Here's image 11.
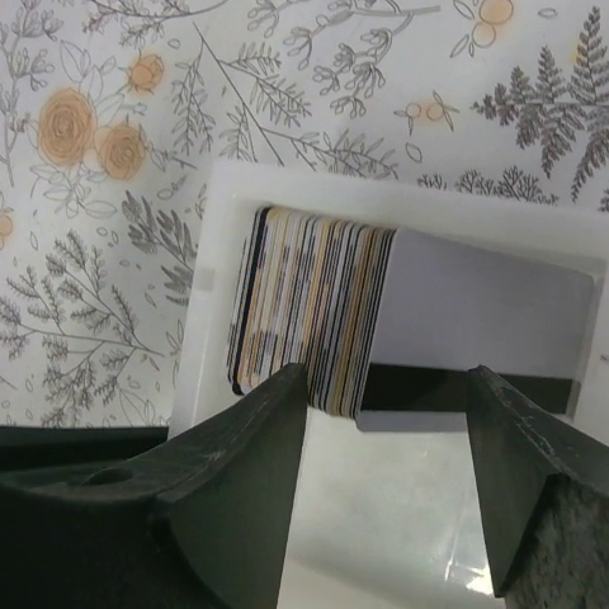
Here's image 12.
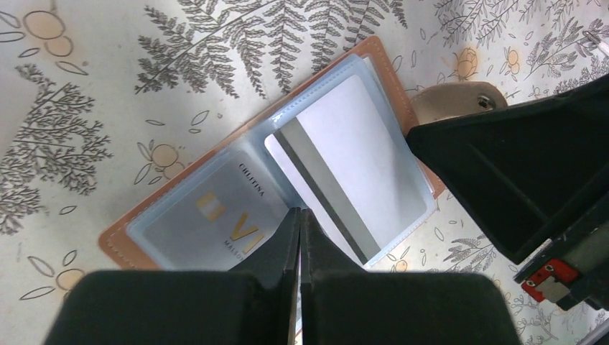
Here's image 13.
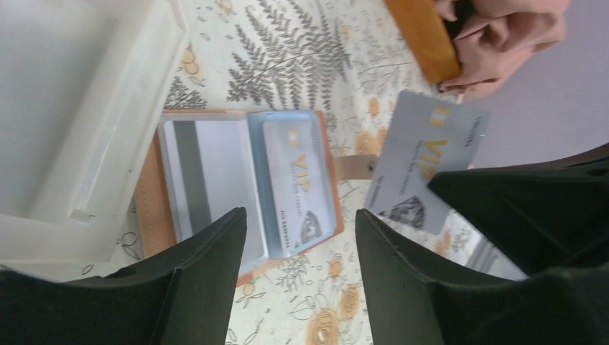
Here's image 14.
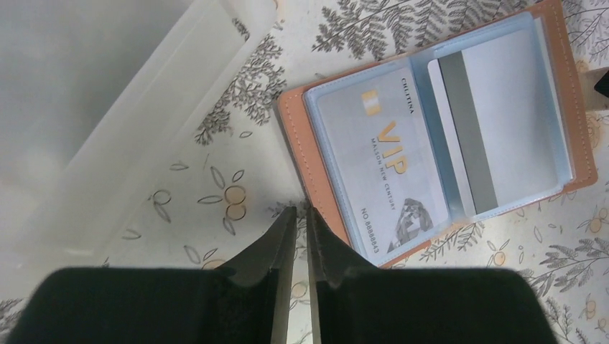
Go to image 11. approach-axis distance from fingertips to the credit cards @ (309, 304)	1.7 centimeters
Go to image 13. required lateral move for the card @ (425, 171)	Right
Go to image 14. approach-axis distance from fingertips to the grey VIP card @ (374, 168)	1.8 centimeters
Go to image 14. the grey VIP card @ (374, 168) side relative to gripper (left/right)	Right
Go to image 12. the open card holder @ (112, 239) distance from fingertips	8.1 centimeters
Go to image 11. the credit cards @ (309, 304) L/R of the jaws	Left
